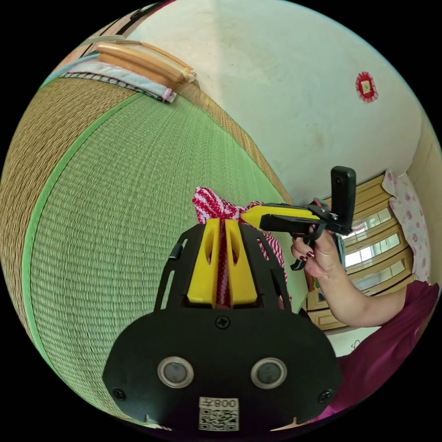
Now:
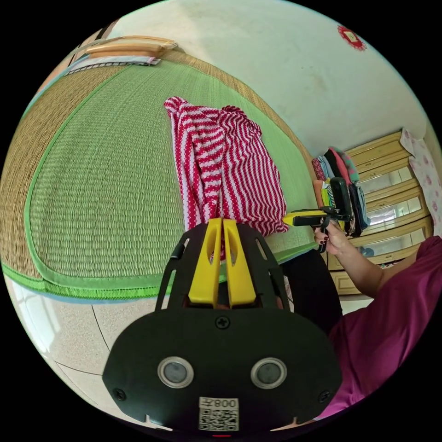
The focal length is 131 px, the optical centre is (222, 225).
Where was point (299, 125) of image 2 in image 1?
[289, 178]
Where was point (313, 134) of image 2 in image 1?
[300, 186]
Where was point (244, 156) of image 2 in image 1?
hidden
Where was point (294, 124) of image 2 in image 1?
[285, 177]
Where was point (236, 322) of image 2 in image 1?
on the gripper
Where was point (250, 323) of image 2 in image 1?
on the gripper
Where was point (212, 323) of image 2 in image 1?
on the gripper
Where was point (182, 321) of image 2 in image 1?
on the gripper
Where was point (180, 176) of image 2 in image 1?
hidden
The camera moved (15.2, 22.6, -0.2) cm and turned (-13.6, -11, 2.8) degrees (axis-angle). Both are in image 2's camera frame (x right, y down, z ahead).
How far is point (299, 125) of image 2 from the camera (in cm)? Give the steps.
In image 1: (289, 178)
Lens distortion: too large to triangulate
Depth ≈ 109.2 cm
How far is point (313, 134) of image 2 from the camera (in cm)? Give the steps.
In image 1: (300, 186)
Lens distortion: too large to triangulate
Depth ≈ 116.6 cm
